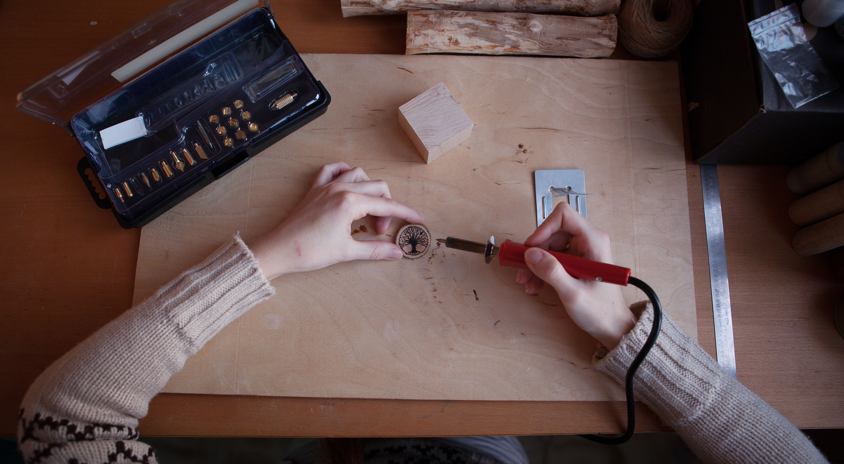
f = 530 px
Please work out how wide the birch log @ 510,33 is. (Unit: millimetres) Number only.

43

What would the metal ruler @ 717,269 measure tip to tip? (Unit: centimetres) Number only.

21.4

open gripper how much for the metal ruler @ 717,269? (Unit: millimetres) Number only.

17

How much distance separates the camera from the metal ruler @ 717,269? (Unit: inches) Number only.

21.3

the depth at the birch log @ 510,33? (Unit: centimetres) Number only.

55.9

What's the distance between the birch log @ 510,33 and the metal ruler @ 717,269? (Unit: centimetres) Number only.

32.3

